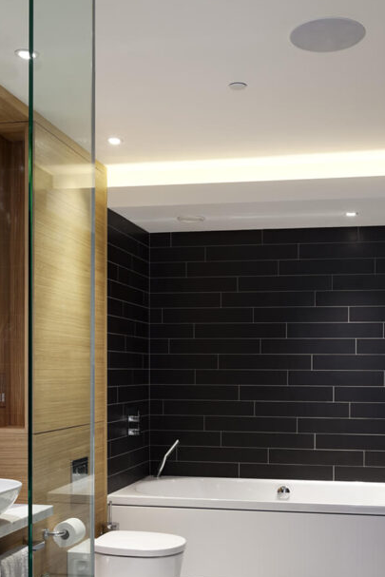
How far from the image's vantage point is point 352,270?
5.15 metres

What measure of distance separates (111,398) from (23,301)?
218cm

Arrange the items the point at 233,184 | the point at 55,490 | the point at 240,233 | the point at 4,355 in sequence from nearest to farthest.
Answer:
the point at 55,490 < the point at 4,355 < the point at 233,184 < the point at 240,233

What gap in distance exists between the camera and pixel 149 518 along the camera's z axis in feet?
14.8

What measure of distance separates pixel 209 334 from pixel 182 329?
8.0 inches

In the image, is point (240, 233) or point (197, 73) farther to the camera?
point (240, 233)

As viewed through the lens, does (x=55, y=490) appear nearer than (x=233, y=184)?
Yes

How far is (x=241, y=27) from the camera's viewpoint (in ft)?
9.51

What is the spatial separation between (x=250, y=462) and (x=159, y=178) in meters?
2.09

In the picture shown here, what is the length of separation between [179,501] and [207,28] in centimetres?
276

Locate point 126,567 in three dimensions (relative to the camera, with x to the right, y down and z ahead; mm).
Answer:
(-343, 1445, 3731)

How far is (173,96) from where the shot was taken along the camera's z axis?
3593mm

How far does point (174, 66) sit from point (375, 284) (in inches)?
96.6

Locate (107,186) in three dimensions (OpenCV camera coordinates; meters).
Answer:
(-0.52, -0.63, 4.74)

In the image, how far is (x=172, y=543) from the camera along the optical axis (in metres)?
3.88

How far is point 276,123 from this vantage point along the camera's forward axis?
3919mm

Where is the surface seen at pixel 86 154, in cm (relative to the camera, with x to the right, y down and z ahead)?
(-27, -34, 197)

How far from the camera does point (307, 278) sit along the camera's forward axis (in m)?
5.24

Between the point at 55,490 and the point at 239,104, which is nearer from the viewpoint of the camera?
the point at 55,490

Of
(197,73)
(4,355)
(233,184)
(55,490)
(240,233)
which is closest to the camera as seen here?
(55,490)

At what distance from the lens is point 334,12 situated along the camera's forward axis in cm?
278

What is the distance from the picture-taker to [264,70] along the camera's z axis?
10.7ft

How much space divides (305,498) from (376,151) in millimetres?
2383
